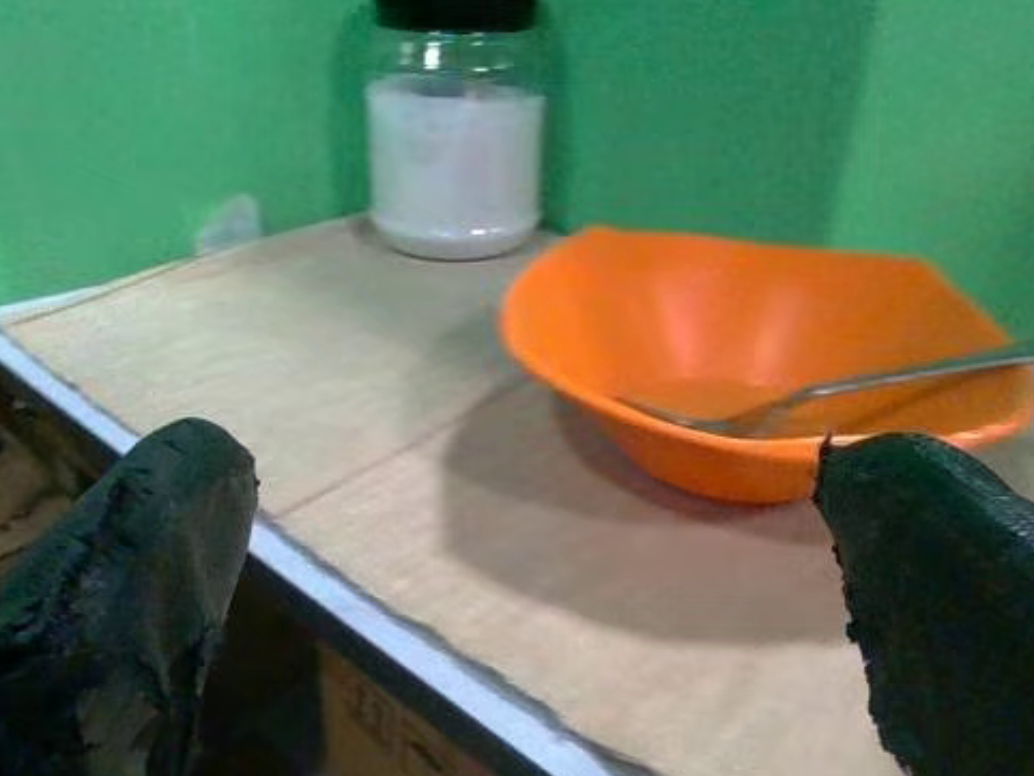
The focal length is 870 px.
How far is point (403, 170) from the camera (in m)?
0.50
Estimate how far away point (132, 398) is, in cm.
36.5
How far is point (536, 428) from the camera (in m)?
0.34
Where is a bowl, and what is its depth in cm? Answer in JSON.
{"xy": [759, 357], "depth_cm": 36.1}
